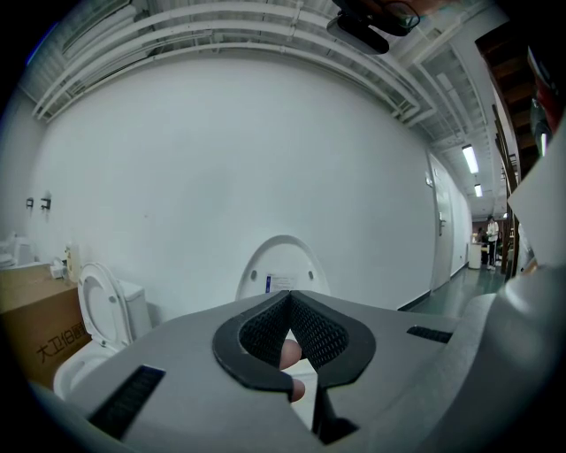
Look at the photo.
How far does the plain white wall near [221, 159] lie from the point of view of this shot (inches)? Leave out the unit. 24.7
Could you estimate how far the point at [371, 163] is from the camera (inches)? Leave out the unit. 34.7
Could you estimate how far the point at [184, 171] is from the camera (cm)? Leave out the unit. 57.7
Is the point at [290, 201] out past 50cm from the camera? Yes.
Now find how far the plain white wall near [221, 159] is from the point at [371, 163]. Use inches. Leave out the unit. 41.3
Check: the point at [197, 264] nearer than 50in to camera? Yes.
